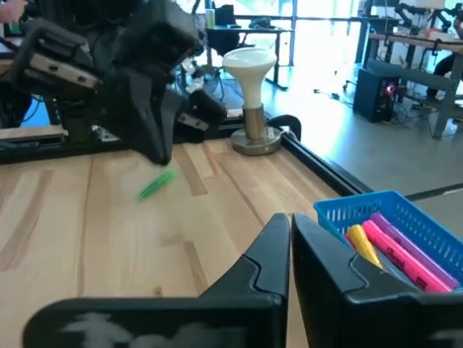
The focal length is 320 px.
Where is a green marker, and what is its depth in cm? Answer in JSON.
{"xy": [166, 177], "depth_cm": 51.0}
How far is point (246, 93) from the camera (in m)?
0.568
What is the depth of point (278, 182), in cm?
51.0
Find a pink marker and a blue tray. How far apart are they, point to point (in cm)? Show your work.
Pink marker: pixel (383, 223), depth ≈ 34.4 cm
Blue tray: pixel (342, 212), depth ≈ 35.5 cm
Gap in the image plane ≈ 4.3 cm
Depth gap = 35.5 − 34.4 = 1.1 cm
Straight-line distance = √(gap in the image plane² + depth gap²) = √(4.3² + 1.1²) = 4.4 cm
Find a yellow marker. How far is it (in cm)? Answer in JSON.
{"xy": [357, 235], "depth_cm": 32.0}
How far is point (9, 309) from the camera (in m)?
0.288
